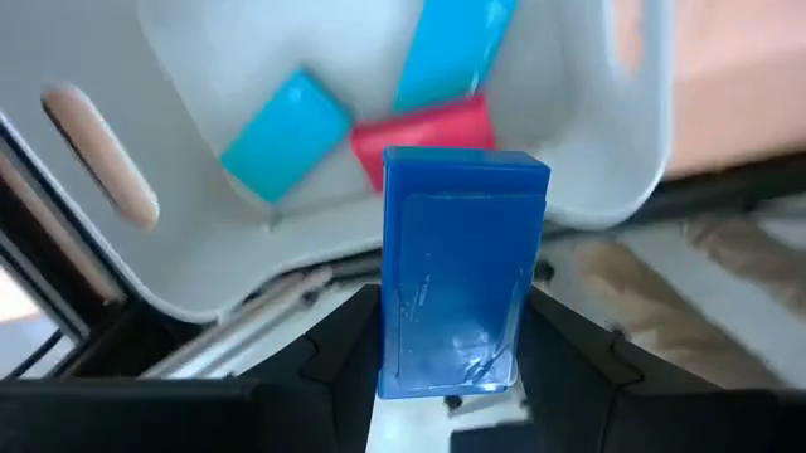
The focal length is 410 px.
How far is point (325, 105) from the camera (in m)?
0.19
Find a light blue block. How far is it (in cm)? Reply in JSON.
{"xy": [462, 25], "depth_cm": 17.3}
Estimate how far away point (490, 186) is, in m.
0.08
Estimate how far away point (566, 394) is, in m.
0.07
